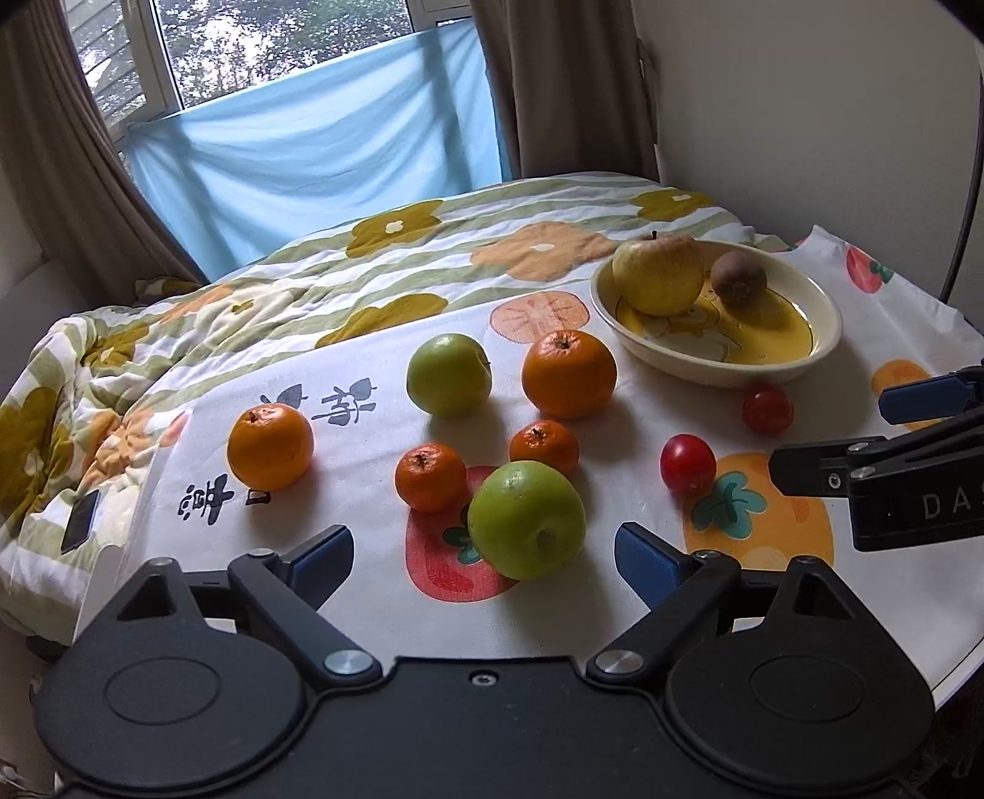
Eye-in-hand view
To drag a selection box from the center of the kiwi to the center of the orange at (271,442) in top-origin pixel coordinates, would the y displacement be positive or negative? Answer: positive
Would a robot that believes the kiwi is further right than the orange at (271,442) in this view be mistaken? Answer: no
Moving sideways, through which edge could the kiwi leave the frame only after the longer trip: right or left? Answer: left
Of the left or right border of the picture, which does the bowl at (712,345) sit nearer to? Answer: right
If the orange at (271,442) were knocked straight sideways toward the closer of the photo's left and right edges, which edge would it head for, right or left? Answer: left
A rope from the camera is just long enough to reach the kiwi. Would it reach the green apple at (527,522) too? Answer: yes
